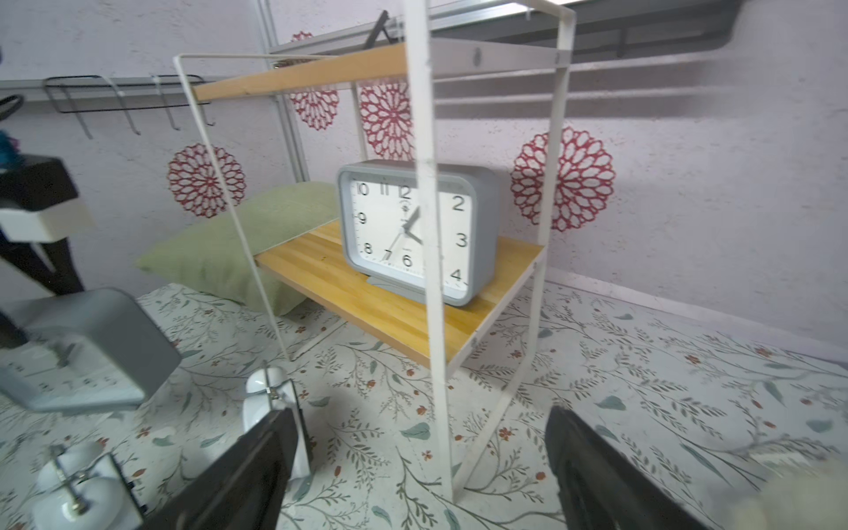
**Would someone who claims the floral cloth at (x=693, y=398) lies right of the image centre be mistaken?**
no

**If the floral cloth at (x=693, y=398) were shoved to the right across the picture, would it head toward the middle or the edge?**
the edge

